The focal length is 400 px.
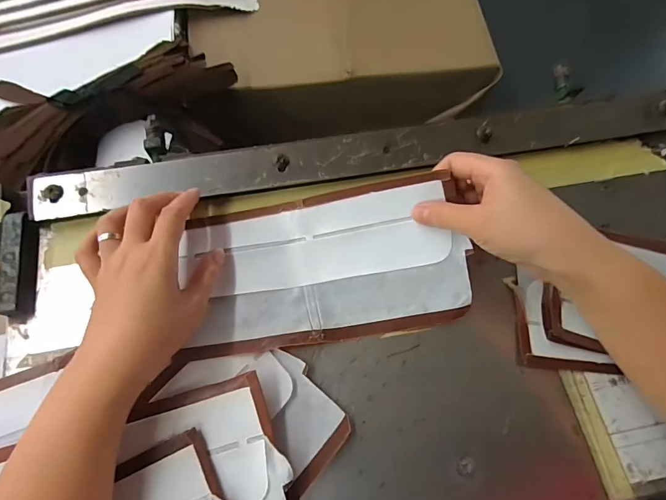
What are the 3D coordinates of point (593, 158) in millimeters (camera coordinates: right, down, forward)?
(239, -83, 384)

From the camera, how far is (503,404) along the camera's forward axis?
0.294 meters

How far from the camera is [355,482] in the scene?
0.270 metres

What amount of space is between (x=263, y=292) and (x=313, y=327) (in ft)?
0.157

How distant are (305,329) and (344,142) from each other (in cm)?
16.4

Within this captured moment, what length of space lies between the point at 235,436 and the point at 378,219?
185 millimetres

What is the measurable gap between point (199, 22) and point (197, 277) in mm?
464

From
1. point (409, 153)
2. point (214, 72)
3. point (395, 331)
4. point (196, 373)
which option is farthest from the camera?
point (214, 72)

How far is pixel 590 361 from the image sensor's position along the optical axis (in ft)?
0.981

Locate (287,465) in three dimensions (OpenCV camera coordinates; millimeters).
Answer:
(-29, 136, 248)

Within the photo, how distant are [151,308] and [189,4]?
52.1cm

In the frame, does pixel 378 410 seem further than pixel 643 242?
No

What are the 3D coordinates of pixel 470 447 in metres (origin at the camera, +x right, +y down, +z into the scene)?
(0.096, 0.139, 0.281)

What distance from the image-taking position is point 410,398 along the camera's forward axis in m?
0.290

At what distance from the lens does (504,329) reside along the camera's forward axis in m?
0.316

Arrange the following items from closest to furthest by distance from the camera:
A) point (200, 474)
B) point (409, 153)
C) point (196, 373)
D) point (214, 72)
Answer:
point (200, 474)
point (196, 373)
point (409, 153)
point (214, 72)

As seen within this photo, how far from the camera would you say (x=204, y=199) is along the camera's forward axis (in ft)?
1.108

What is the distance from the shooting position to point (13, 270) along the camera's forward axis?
0.294m

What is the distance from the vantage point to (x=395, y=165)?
34.9 cm

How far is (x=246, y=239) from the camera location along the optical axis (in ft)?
1.057

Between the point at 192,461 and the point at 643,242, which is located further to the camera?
the point at 643,242

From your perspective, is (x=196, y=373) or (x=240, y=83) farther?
(x=240, y=83)

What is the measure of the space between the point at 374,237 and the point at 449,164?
76mm
